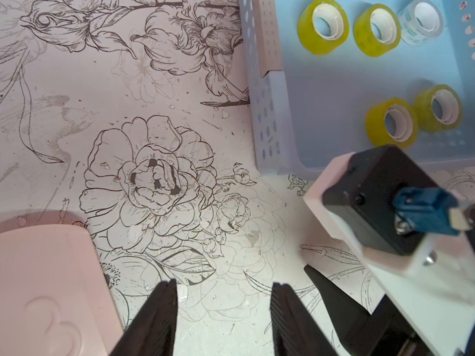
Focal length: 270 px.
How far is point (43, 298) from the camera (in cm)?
18.6
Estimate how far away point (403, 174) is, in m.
0.100
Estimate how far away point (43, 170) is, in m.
0.201
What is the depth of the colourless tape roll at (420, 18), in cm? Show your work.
Physical size ~ 4.5 cm
Opposite edges: (412, 1), (427, 41)
Apparent size = sqrt((427 - 412)**2 + (41 - 1)**2) = 43 px
Distance from the camera = focal length * physical size / apparent size = 270 * 4.5 / 43 = 28.3 cm
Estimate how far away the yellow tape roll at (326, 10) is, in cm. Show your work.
Physical size ~ 5.1 cm
Opposite edges: (304, 45), (342, 7)
Apparent size = sqrt((342 - 304)**2 + (45 - 7)**2) = 54 px
Distance from the camera = focal length * physical size / apparent size = 270 * 5.1 / 54 = 25.5 cm
